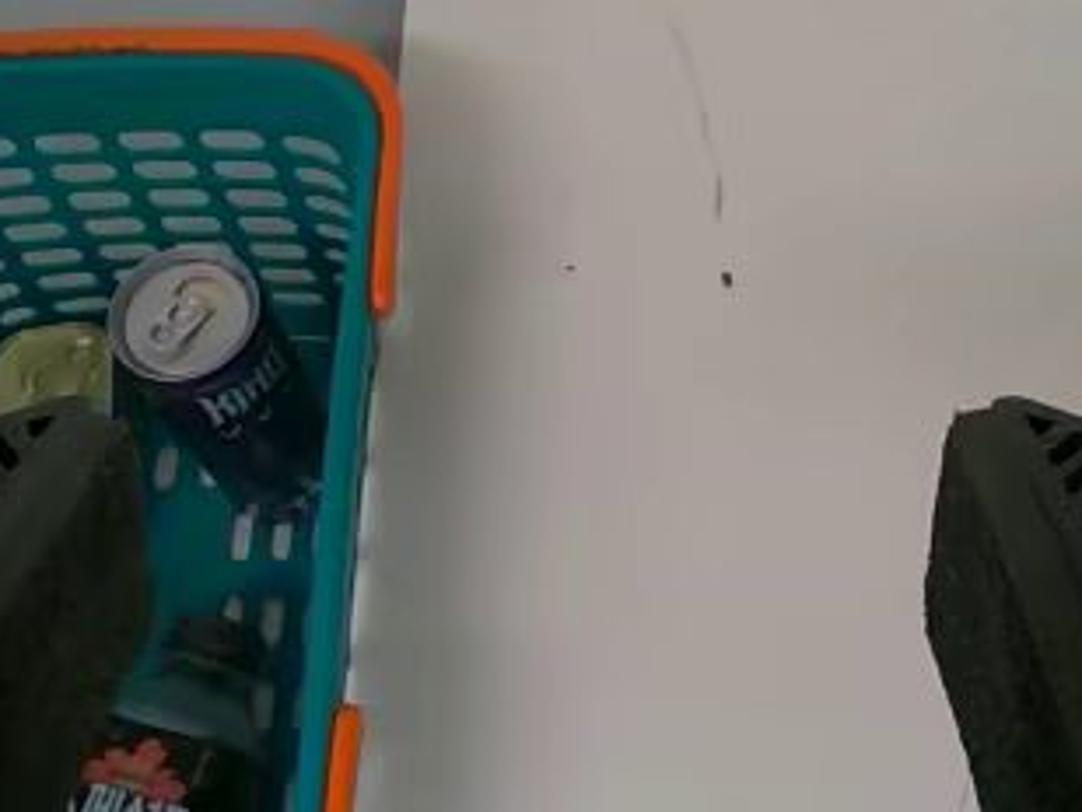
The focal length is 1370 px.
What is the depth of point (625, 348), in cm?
49.2
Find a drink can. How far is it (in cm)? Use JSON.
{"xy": [197, 337], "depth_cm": 48.5}
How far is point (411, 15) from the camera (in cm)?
56.5
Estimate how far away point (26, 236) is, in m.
0.589
